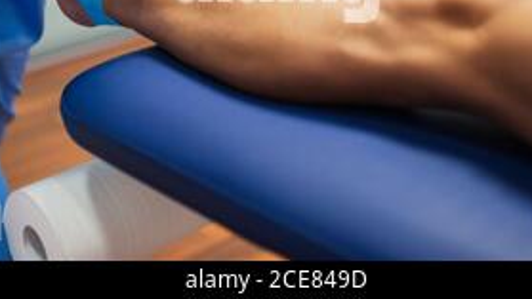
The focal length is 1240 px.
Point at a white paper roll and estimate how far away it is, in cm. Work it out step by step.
Position in the image: (94, 218)
Edge pixels: (6, 219), (204, 219)
Span in pixels = 204 - 6 = 198 px
Real span: about 36.0 cm
Depth = focal length * real span / span in pixels = 1240 * 36.0 / 198 = 225.5 cm
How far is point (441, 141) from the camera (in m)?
2.110
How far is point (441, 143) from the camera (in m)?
2.105
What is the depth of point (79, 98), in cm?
233.2
